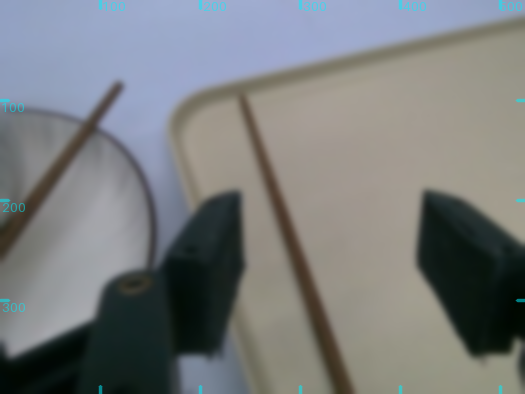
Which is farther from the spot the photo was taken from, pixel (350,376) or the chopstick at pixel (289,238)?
the chopstick at pixel (289,238)
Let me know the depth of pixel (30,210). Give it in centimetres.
15.7 cm
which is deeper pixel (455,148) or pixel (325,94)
pixel (325,94)
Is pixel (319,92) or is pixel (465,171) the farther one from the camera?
pixel (319,92)
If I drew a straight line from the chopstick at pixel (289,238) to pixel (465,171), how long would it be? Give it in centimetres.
11.5 cm
